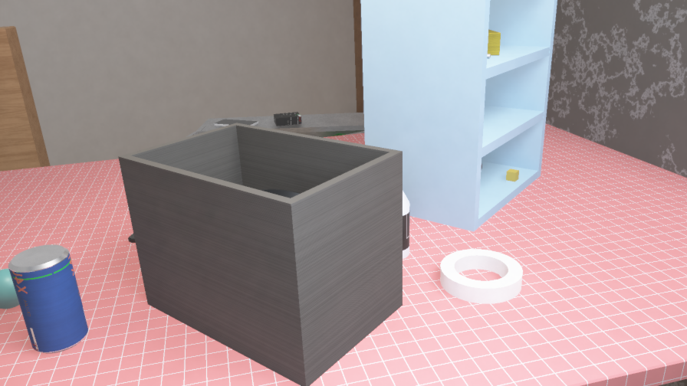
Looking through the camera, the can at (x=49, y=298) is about 25.4 in away.
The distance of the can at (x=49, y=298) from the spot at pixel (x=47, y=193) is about 26.3 in.
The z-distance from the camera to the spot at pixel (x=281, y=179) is 31.4 in.
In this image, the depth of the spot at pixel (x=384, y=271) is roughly 26.9 in.
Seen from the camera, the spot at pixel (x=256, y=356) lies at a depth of 25.1 in.
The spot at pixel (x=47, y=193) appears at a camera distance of 48.1 in.
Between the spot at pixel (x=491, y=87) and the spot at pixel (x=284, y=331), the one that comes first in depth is the spot at pixel (x=284, y=331).
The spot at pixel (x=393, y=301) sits 28.3 in from the camera.
